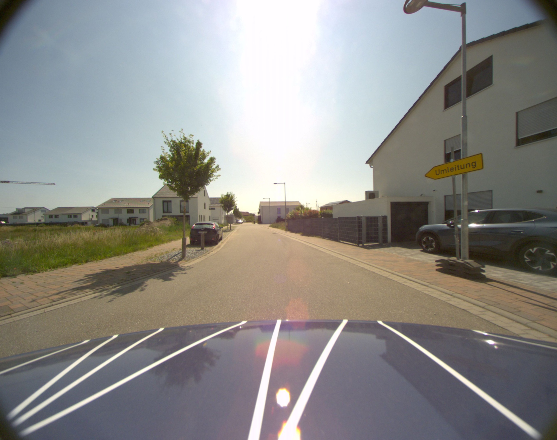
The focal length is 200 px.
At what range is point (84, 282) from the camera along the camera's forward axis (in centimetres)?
563

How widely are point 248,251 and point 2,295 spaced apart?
25.2 feet

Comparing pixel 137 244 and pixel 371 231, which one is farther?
pixel 137 244

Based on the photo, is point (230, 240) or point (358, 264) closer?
point (358, 264)

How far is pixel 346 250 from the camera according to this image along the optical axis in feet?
29.9

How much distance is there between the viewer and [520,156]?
24.0 ft

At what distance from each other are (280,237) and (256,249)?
20.7ft

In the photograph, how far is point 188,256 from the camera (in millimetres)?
8760

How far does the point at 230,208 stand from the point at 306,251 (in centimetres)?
2057

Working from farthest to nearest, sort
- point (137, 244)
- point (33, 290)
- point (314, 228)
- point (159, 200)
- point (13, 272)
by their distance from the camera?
point (159, 200)
point (314, 228)
point (137, 244)
point (13, 272)
point (33, 290)

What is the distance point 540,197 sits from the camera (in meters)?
6.87

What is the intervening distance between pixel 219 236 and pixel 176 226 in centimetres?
1536

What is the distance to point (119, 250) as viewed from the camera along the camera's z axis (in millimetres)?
9163

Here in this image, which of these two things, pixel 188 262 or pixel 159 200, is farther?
pixel 159 200

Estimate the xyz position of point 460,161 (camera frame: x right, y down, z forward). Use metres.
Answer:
(8.67, -2.93, 9.36)

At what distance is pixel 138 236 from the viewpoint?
14.6m

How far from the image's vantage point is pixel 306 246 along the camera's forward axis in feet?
36.7

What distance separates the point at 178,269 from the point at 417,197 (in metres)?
13.1

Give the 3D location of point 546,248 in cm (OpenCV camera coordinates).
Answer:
(623, 61, 457)

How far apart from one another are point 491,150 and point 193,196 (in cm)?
1308

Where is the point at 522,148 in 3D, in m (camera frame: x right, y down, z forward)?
(9.01, -2.71, 7.24)

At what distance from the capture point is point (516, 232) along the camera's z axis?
4.92 meters

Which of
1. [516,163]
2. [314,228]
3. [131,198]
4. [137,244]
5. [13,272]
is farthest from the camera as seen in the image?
[131,198]
